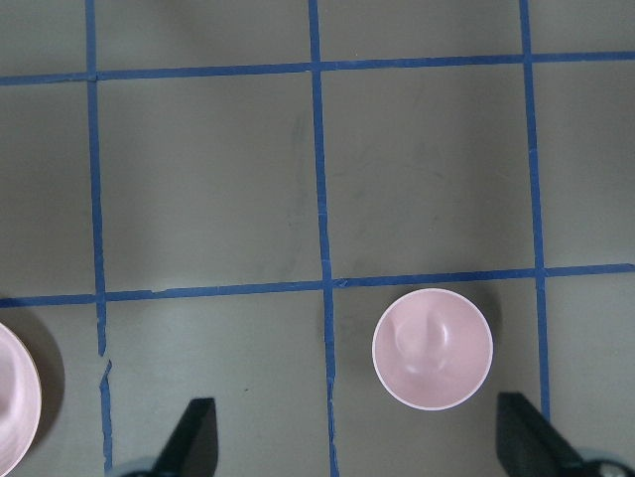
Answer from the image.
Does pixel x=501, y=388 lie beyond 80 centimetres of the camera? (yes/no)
no
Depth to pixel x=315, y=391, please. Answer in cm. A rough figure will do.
Depth: 51 centimetres.
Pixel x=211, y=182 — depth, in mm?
Pixel x=211, y=182 sits about 500 millimetres away.
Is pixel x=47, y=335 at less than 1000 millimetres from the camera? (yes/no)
yes
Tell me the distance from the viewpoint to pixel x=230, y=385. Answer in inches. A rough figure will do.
Pixel x=230, y=385 sits about 20 inches away.
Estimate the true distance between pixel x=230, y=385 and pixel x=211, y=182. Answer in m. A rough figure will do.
approx 0.22 metres
